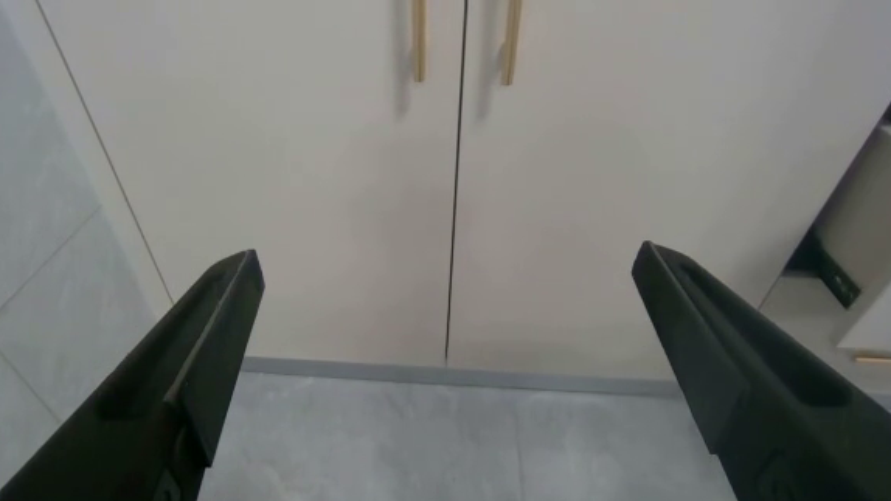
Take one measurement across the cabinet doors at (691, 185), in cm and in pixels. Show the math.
Actual span ≈ 38.9 cm
Edges: (459, 174), (828, 192)
Span in the image = √((828 - 459)² + (192 - 174)²) = 369 px
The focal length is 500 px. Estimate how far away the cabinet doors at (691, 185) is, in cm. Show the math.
Depth = focal length · actual span / span in the image = 500 · 38.9 / 369 = 52.7 cm
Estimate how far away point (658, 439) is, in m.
0.774
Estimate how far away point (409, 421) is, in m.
0.813
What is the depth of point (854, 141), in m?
0.470
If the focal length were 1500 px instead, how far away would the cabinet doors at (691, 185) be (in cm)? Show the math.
Depth = focal length · actual span / span in the image = 1500 · 38.9 / 369 = 158.1 cm
